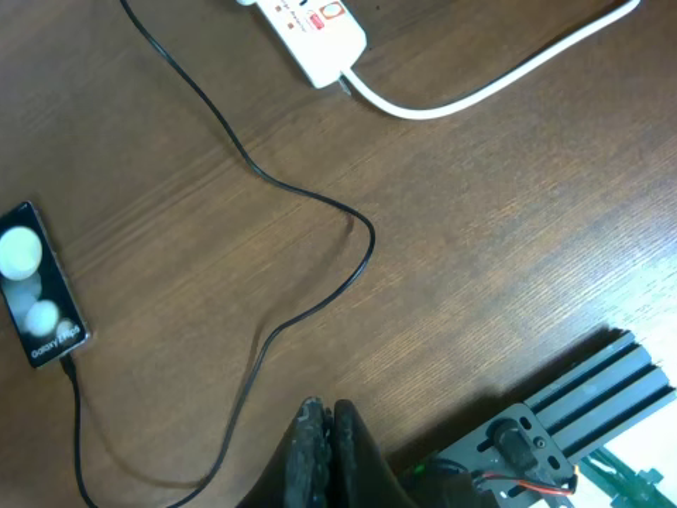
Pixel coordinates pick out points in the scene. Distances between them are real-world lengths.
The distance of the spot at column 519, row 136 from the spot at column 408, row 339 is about 20.8 centimetres.
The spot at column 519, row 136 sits 41.4 centimetres from the camera.
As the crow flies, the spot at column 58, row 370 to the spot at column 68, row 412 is 4.3 centimetres.
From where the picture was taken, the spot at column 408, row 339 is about 40.9 centimetres away.
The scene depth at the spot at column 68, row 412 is 44.8 centimetres.
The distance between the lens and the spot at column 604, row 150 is 40.2 centimetres.
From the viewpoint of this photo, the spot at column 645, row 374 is 36.2 centimetres away.
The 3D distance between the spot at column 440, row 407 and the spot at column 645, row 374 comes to 16.2 centimetres.
